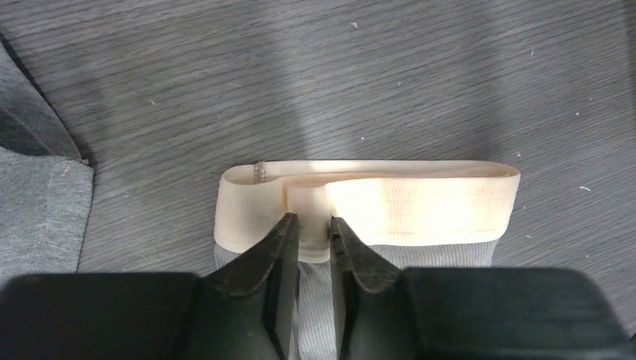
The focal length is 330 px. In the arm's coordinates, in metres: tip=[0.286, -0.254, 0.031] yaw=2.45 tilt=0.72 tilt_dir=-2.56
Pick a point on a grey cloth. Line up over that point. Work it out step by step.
Grey cloth: pixel (45, 172)
Going straight down, the gripper lands at: (312, 220)
Offset right in the picture ≈ -0.099 m
Offset up in the picture ≈ 0.027 m
Picture right, in the arm's axes = (cos(yaw), sin(yaw)) = (cos(2.45), sin(2.45)) = (-0.770, 0.638)
Picture up, in the arm's axes = (-sin(yaw), cos(yaw)) = (-0.638, -0.770)
Move = offset right * picture right + offset up * picture up = -0.099 * (-0.770, 0.638) + 0.027 * (-0.638, -0.770) = (0.059, -0.084) m
Target = tip + move = (0.286, -0.254) + (0.059, -0.084) = (0.345, -0.338) m
Distance to move = sqrt(0.059^2 + (-0.084)^2) = 0.103 m
Already lined up (within 0.02 m)? 0.103 >= 0.02, so no
